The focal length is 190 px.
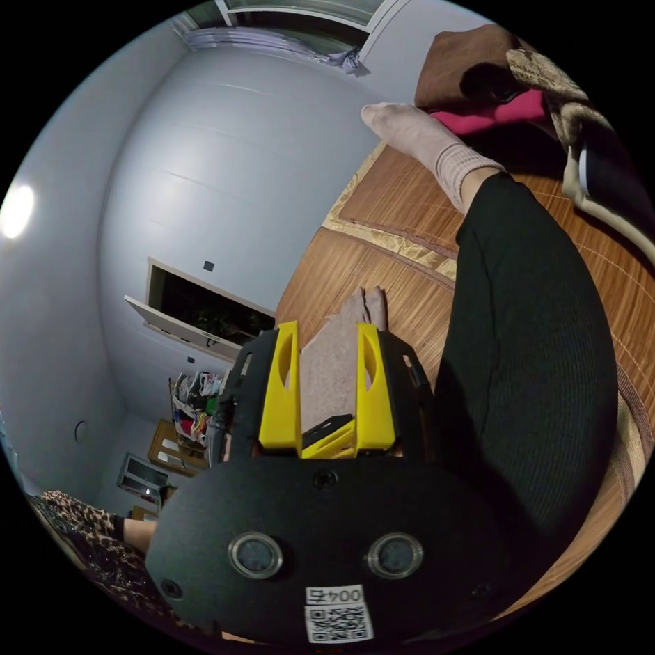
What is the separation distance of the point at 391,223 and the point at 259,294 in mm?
2580

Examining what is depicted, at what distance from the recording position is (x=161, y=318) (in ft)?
6.956

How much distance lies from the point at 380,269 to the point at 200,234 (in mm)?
2764

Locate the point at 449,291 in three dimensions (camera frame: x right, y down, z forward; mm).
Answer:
(232, -70, 325)

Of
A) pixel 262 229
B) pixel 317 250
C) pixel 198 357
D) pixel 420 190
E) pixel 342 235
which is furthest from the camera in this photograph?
pixel 198 357

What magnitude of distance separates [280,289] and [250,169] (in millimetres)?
1719

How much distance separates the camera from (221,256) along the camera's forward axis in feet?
7.984

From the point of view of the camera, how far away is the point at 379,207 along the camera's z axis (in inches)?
29.66

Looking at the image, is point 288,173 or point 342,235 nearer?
point 342,235

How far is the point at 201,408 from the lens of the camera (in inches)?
122.65

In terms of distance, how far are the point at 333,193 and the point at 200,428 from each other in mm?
4324

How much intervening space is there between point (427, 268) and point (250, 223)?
8.325 feet

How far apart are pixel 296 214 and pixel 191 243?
156.7 centimetres

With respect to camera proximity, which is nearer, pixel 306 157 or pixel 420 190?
pixel 420 190

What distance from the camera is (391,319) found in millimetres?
448

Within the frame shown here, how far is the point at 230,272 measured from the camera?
2.589 meters

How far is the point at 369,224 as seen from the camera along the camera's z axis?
0.784 meters

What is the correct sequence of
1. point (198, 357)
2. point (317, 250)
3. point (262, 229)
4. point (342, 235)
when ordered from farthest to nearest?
1. point (198, 357)
2. point (262, 229)
3. point (317, 250)
4. point (342, 235)

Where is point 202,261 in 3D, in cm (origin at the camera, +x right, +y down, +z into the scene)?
(-183.6, -97.5, 242.1)

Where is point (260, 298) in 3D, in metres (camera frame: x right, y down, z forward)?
(-1.036, -0.446, 2.896)

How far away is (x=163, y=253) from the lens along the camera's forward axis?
220.1cm

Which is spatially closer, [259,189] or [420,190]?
[420,190]

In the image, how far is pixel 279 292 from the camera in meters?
2.854
